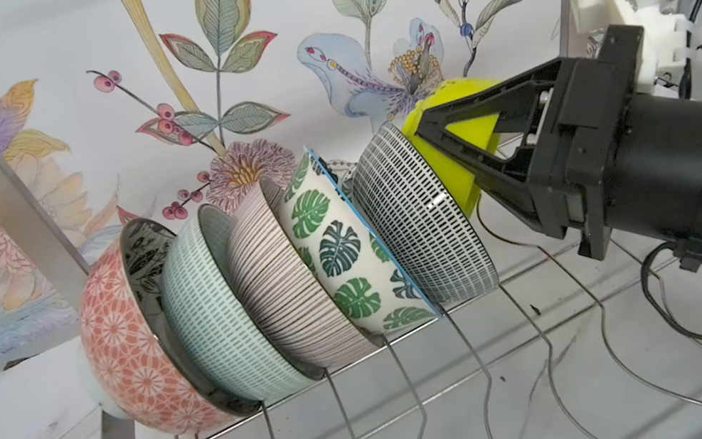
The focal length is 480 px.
By my estimate, the spot at column 153, row 159 is 42.6 cm from the camera.
Between the spot at column 185, row 252 and the spot at column 187, row 122, the greater distance from the camera belongs to the spot at column 187, row 122.
Going straight from the spot at column 447, row 141 to the spot at column 185, row 252 covers 14.1 cm.
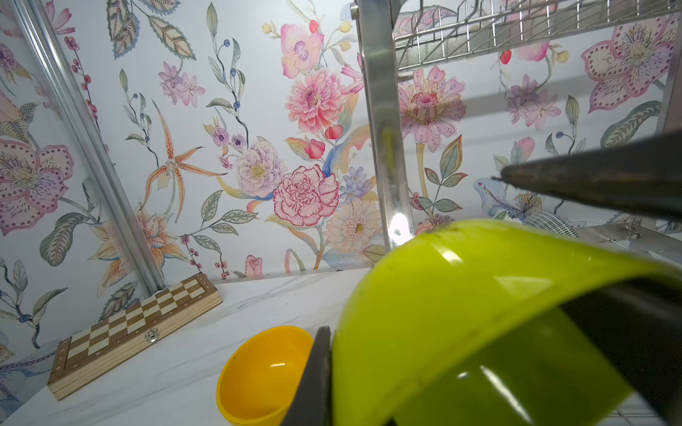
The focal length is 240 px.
By my estimate, the spot at column 243, row 225 is 57.9 cm from the camera.
Going straight from the spot at column 88, row 334 to the spot at column 281, row 124 covers 50.8 cm.
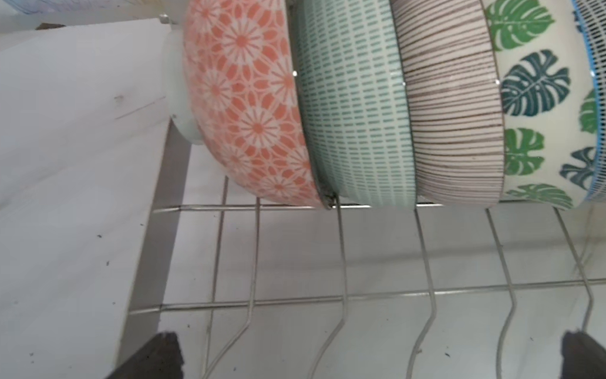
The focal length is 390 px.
By my estimate, the spot at column 114, row 130 is 26.5 cm from the camera.
Going straight from the spot at column 69, row 221 to the spot at column 462, row 193 covers 20.3 cm.
